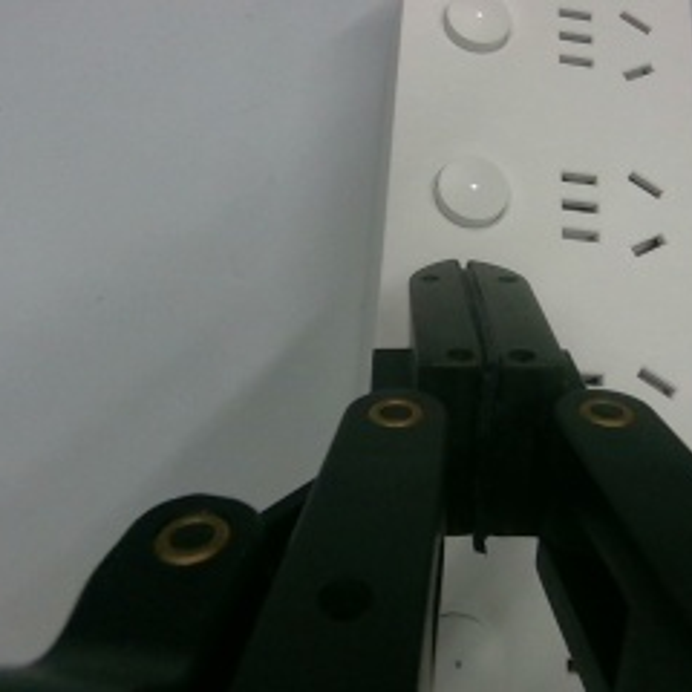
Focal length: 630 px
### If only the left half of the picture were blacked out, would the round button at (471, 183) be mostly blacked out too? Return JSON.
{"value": "no"}

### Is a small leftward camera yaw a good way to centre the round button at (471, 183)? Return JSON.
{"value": "no"}

